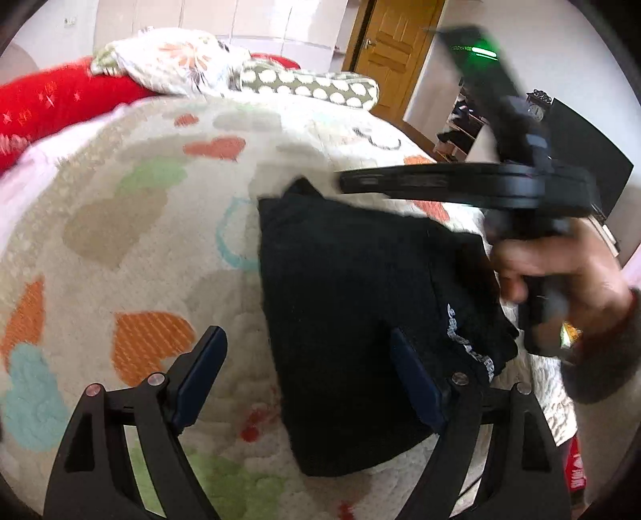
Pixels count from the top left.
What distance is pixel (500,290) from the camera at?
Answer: approx. 12.6 cm
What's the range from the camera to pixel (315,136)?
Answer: approx. 39.2 cm
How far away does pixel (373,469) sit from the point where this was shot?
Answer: approx. 10.3 cm
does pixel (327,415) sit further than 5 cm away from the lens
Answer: yes
